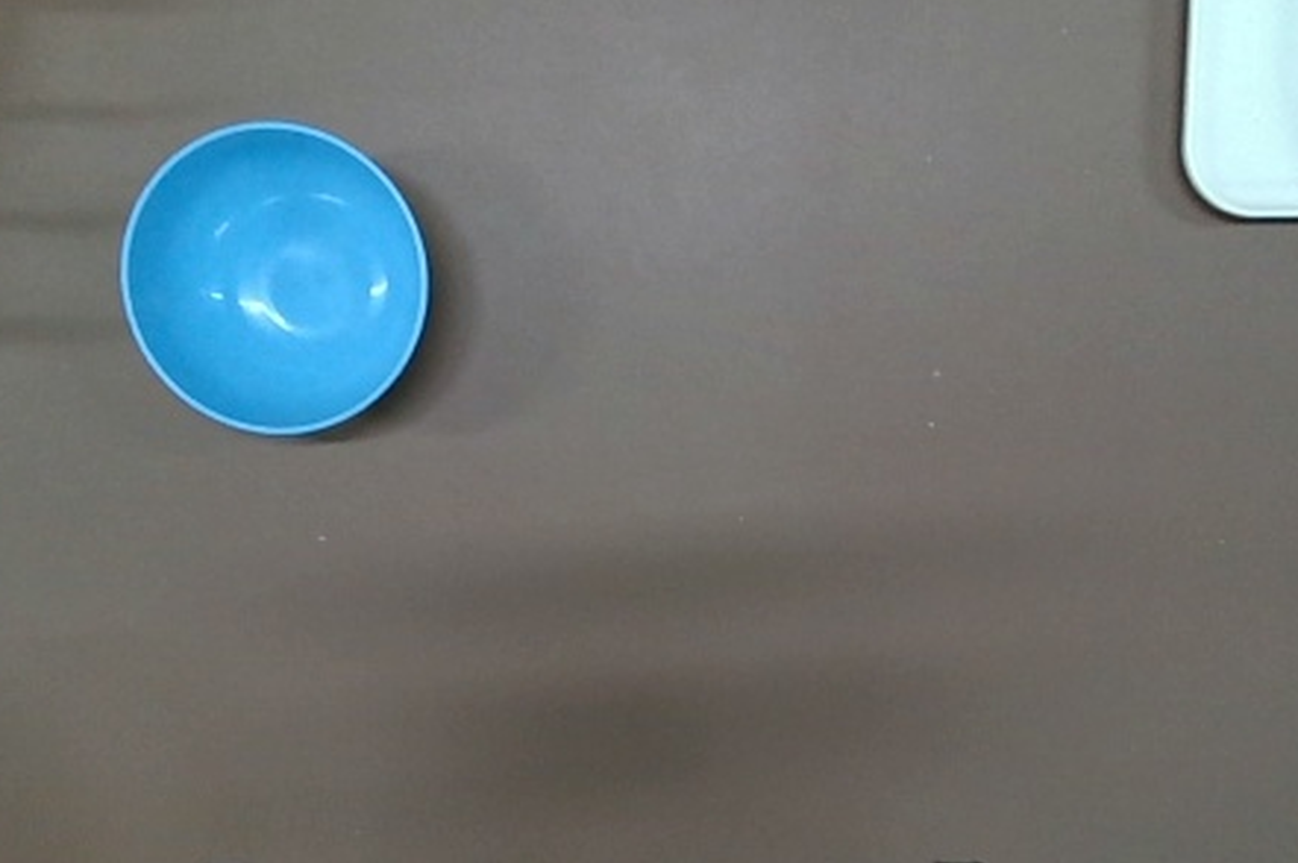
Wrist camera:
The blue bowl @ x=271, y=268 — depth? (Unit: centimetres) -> 53.4 centimetres
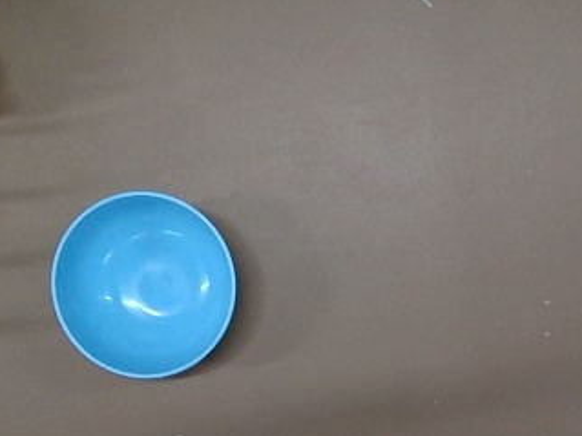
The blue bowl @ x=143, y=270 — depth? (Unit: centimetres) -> 55.0 centimetres
